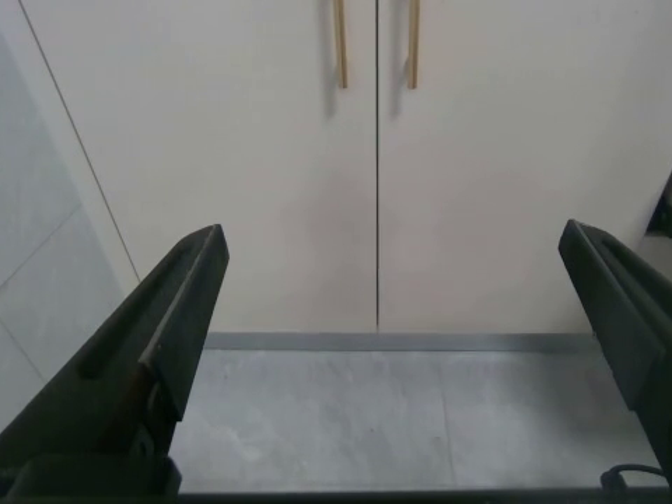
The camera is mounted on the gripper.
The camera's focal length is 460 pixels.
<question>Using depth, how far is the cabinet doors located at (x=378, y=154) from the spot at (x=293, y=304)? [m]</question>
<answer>0.328 meters</answer>
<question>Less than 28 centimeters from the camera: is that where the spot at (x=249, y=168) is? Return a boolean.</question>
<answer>false</answer>
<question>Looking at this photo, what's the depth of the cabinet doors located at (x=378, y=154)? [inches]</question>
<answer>24.3 inches</answer>
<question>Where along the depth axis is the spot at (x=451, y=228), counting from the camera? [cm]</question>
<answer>68.7 centimeters</answer>
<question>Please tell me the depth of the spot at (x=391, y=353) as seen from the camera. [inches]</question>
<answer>37.0 inches</answer>
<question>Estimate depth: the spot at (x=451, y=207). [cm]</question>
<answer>66.4 centimeters</answer>
